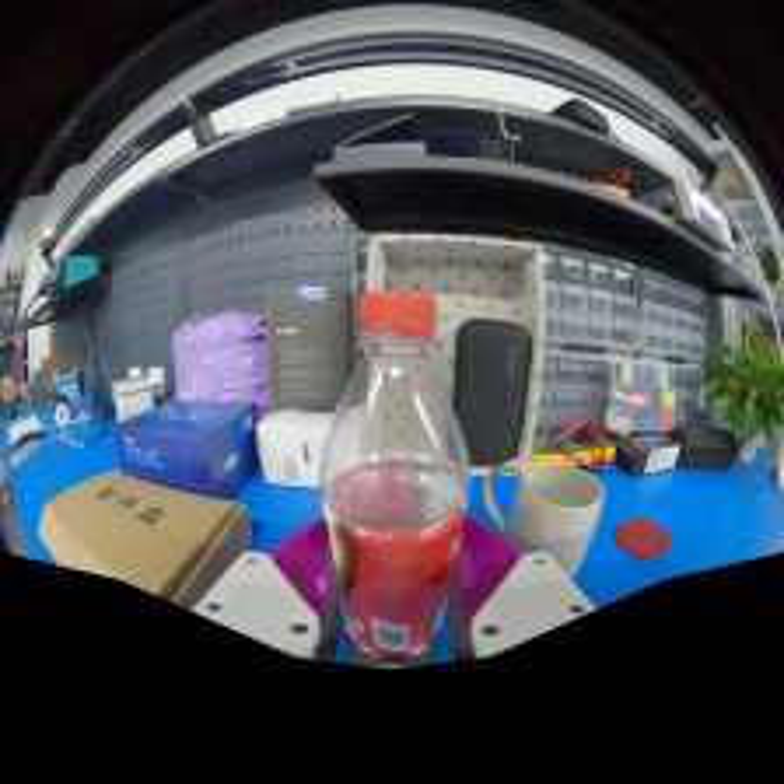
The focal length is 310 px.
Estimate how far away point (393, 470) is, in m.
0.094
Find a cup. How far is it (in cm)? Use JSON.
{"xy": [558, 509], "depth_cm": 18.2}
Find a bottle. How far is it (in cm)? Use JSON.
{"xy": [397, 470], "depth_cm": 9.4}
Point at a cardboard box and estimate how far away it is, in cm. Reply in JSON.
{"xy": [173, 544], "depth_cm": 17.0}
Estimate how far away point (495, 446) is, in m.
0.433
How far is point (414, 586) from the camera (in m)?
0.100
